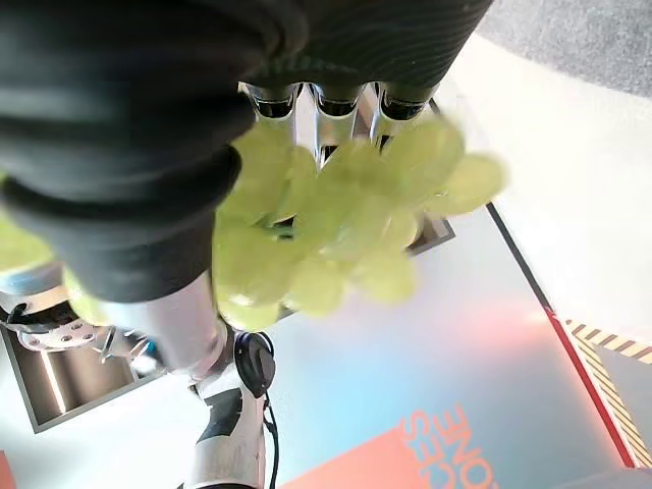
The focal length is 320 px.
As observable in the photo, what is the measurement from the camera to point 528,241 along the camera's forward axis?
1406mm

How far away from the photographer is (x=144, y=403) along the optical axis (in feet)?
4.369

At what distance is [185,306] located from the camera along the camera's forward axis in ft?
0.234

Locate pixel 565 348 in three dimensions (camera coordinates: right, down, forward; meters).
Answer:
(1.173, 0.397, 1.474)

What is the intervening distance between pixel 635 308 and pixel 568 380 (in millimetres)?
549

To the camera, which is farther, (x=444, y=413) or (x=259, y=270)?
(x=444, y=413)

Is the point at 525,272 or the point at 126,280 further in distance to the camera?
the point at 525,272

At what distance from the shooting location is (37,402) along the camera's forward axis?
1296 millimetres

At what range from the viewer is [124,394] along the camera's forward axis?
1330 mm

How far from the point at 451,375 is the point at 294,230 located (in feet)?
5.042

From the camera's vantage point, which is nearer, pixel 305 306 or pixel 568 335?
pixel 305 306

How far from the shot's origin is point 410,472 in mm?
1339

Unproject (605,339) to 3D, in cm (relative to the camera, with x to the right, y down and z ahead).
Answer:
(118.1, 30.9, 127.8)

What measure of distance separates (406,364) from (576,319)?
740mm

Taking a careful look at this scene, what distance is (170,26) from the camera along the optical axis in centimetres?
3.4

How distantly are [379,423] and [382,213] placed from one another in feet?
4.802

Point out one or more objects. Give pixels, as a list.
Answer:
- grapes (336,224)

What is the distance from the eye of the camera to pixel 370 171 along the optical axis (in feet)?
0.263
